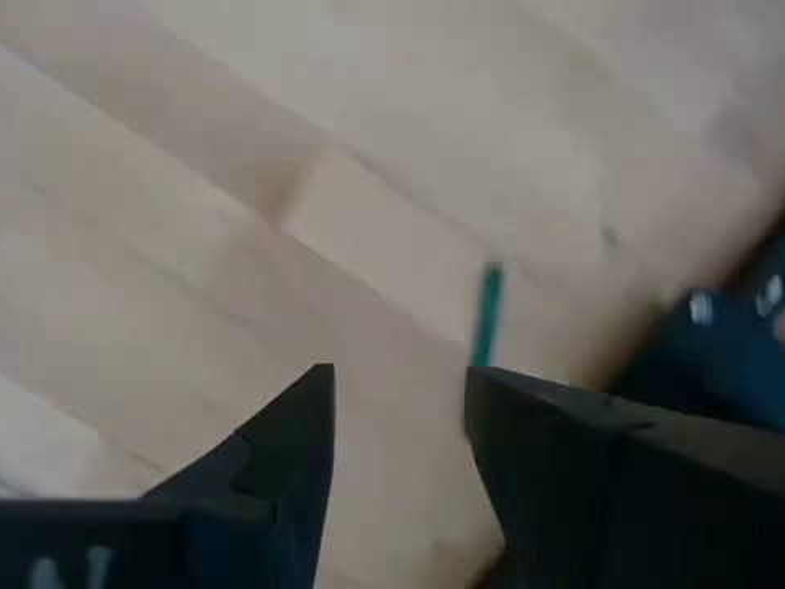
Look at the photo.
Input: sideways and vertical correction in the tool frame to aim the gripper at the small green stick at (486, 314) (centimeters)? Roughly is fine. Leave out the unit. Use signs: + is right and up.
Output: (5, -5)
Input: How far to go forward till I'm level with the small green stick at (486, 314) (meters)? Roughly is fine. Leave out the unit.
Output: 0.15
